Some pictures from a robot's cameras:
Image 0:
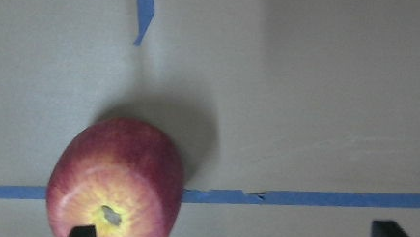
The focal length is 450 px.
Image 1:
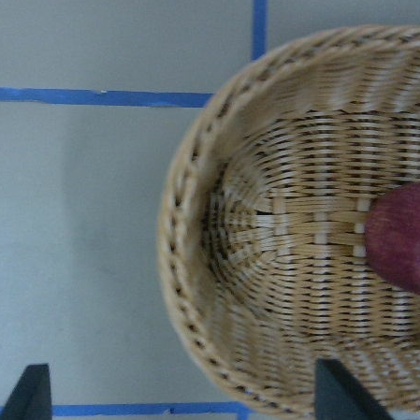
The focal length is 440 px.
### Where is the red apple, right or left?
right

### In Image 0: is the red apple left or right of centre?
left

